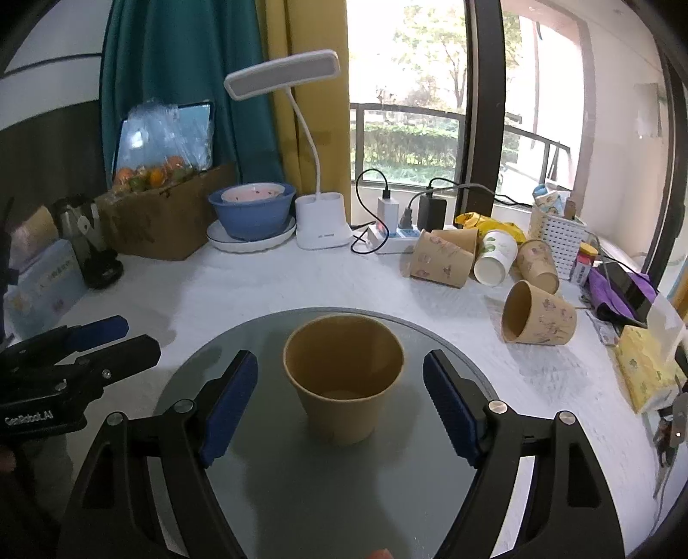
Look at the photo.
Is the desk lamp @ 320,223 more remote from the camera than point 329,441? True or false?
True
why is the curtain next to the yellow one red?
it's actually teal, not red
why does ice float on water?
ice is less dense than liquid water, because water expands as it freezes.
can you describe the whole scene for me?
a black gripper with dark blue pads is open around a brown cup standing on a round grey surface. behind it, a white-covered table holds a white lamp, a blue bowl, a cardboard box, some tipped-over cups and other clutter. there are teal and yellow curtains at the back, and greenery can be seen through the window.
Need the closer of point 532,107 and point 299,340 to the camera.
point 299,340
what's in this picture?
a gripper reaches toward a brown cup on a round grey surface, with a cluttered white table and a window behind it.
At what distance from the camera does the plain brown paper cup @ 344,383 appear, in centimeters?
20.8
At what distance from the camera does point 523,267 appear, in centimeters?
35.3
